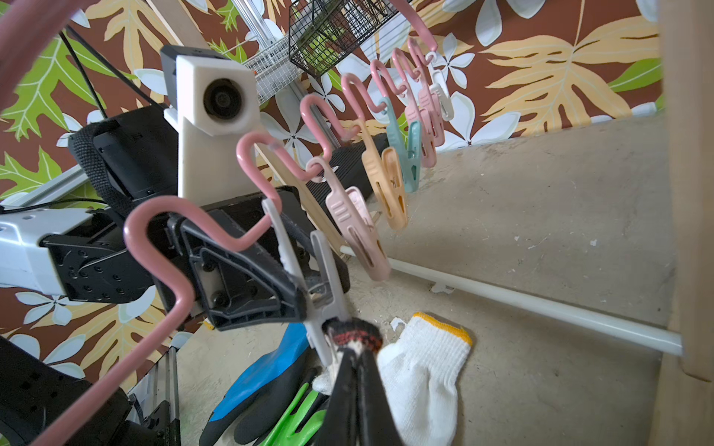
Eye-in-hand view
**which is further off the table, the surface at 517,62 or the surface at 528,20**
surface at 528,20

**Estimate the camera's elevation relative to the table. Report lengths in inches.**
10.4

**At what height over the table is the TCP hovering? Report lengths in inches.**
7.3

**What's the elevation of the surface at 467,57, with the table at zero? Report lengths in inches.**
5.9

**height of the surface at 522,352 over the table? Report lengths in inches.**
0.0

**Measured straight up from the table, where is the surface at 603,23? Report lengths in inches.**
4.5

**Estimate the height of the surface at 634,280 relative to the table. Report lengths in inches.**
0.0

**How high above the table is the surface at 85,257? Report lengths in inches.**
10.6

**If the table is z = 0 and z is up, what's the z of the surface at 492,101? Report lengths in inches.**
2.4

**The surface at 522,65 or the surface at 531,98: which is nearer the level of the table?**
surface at 531,98

